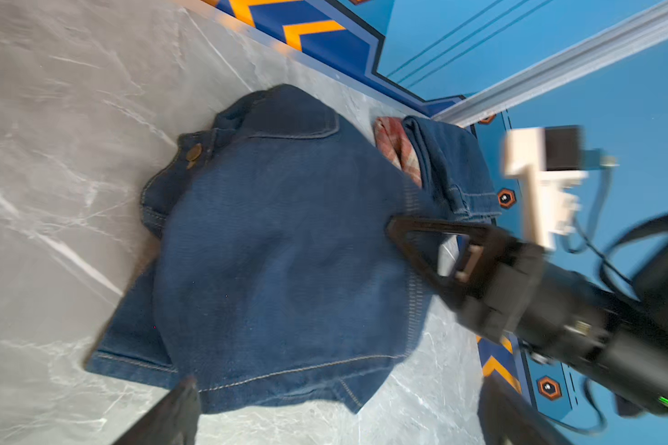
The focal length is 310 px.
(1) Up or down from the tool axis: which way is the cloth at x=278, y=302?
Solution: Down.
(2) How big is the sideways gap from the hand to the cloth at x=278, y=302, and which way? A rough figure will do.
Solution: 4 cm left.
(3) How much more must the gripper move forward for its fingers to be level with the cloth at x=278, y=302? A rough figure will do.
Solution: Approx. 11 cm.
